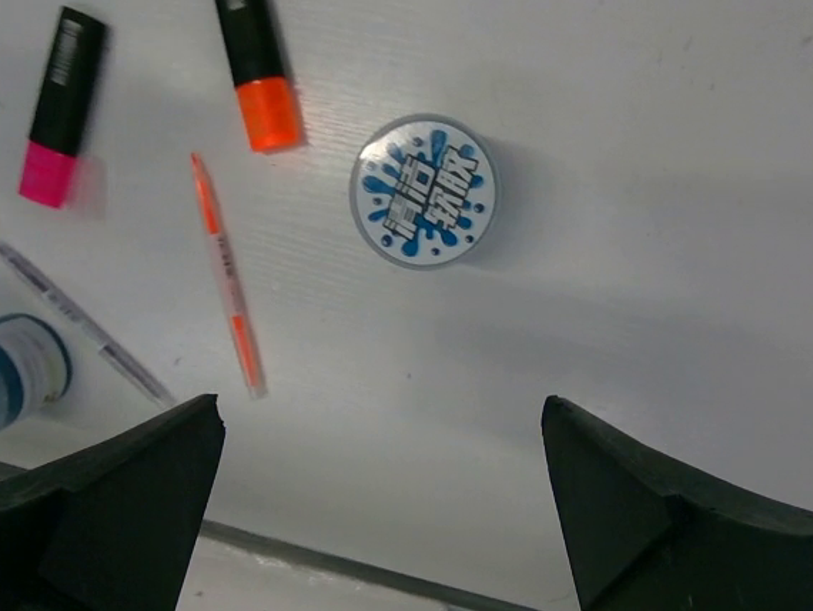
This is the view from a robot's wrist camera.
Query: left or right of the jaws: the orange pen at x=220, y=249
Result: Easy: left.
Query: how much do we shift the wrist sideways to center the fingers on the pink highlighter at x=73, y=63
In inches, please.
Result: That's 6.7 inches left.
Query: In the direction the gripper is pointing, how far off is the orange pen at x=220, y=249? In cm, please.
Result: Approx. 16.5 centimeters.
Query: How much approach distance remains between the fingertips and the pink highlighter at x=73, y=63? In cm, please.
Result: Estimated 21.8 centimeters.
